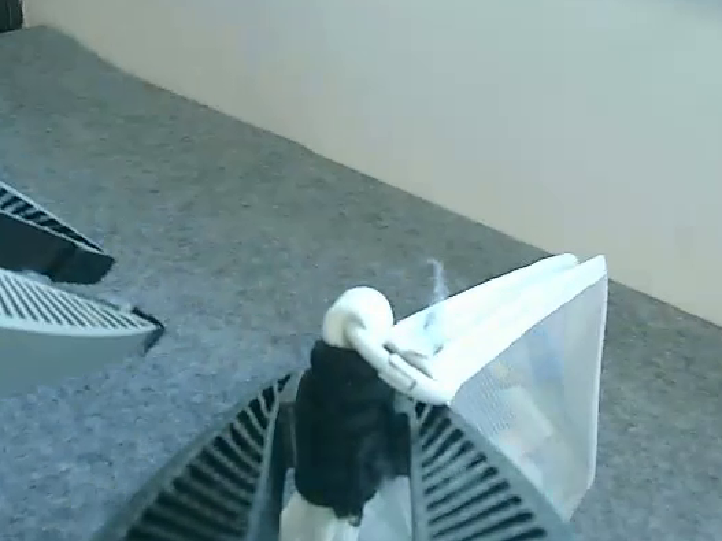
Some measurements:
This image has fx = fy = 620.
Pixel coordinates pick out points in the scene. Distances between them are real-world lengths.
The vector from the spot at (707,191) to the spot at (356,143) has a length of 29.6 cm.
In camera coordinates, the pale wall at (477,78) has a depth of 49.9 cm.
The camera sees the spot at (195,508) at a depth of 8.4 cm.
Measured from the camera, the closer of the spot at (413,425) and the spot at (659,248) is the spot at (413,425).
